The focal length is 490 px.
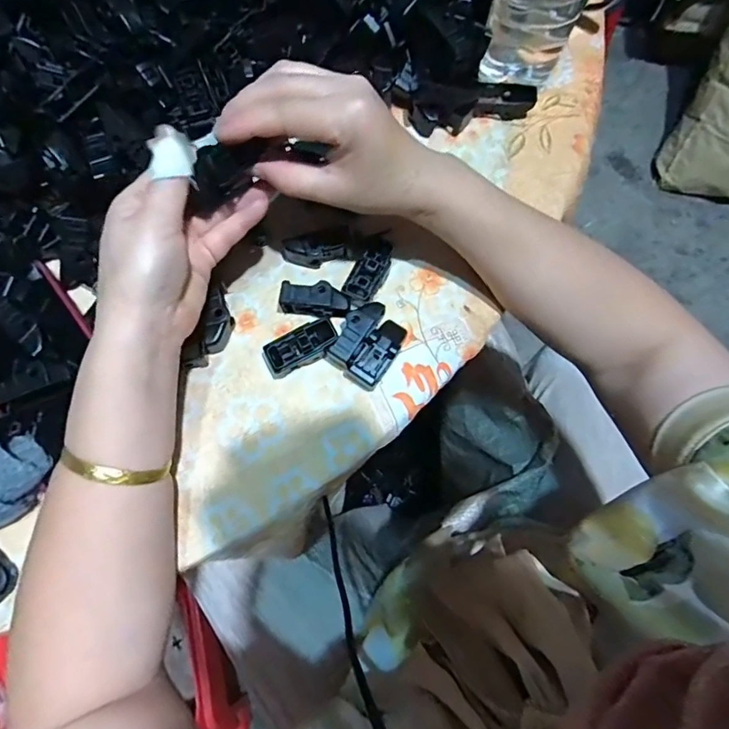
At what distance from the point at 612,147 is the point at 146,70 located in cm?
143.2

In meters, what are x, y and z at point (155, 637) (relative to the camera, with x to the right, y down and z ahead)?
(-0.114, 0.148, 0.275)

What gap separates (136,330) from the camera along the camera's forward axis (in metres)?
0.240

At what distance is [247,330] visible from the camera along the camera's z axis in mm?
348

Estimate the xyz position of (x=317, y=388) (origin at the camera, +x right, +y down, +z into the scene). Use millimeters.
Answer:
(-32, 16, 337)

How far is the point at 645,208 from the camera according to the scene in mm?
1342

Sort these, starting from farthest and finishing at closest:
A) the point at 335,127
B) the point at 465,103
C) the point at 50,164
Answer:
1. the point at 465,103
2. the point at 50,164
3. the point at 335,127

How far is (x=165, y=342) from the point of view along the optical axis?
26.0 centimetres

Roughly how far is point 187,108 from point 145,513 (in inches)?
10.96

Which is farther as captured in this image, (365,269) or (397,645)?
(397,645)

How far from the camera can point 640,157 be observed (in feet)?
4.450

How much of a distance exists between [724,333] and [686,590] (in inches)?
49.99

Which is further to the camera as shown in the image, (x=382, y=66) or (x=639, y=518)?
(x=382, y=66)

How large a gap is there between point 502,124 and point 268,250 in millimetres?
222

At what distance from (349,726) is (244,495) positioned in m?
0.139

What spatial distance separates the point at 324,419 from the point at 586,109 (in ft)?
1.118

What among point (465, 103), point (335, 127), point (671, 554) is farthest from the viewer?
point (465, 103)

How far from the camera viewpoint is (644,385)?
0.336 m

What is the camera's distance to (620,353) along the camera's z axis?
338 mm

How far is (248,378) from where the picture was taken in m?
0.339

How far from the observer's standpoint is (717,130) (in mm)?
1191

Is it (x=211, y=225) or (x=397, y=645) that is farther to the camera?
(x=397, y=645)

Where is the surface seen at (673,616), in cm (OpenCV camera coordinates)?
(15.4, 12.5, 25.7)
